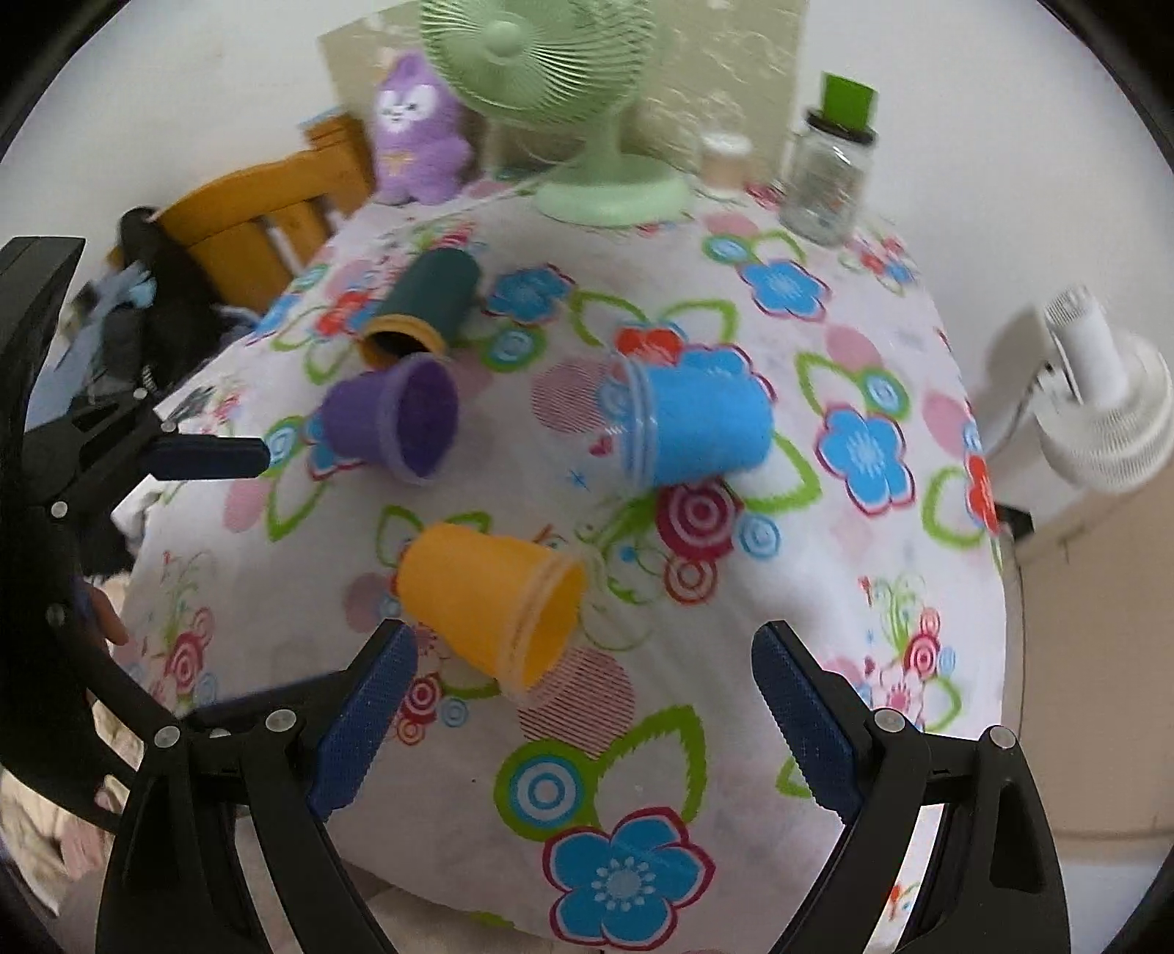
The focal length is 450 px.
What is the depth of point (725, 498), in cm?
25.6
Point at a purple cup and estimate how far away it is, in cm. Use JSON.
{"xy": [393, 419], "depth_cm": 22.5}
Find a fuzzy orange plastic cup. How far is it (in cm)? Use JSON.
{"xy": [503, 601], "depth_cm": 16.9}
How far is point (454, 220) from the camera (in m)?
0.426
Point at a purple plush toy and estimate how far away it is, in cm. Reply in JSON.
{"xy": [422, 153], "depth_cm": 39.0}
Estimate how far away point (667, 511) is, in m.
0.256
